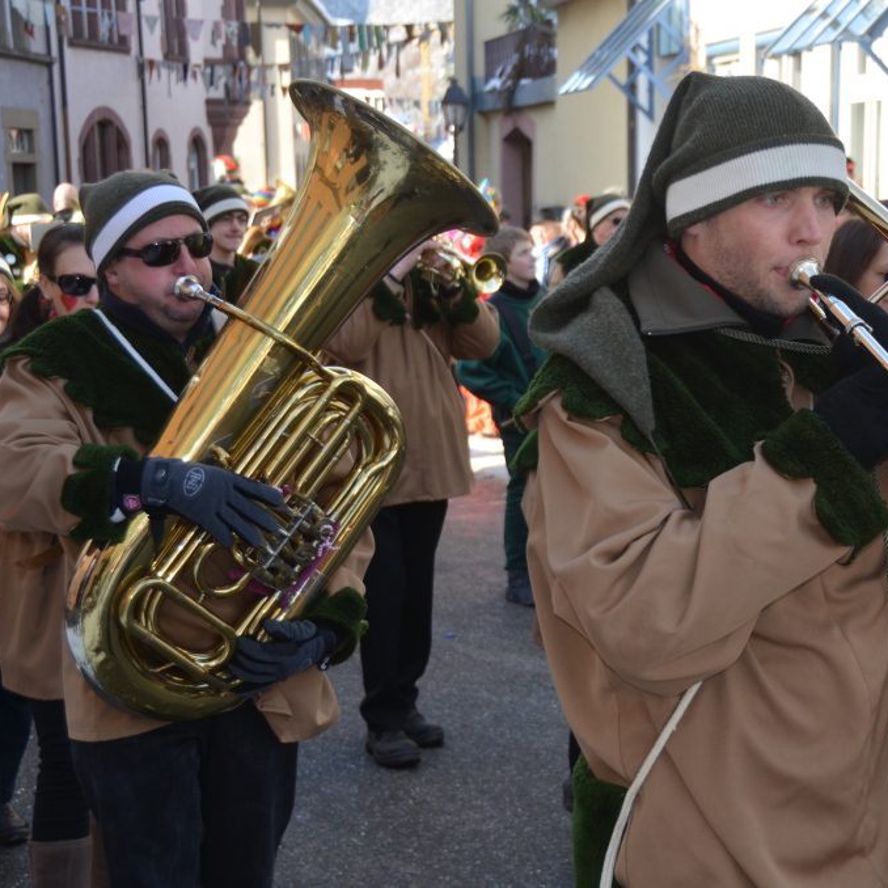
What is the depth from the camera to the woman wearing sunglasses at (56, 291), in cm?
397.3
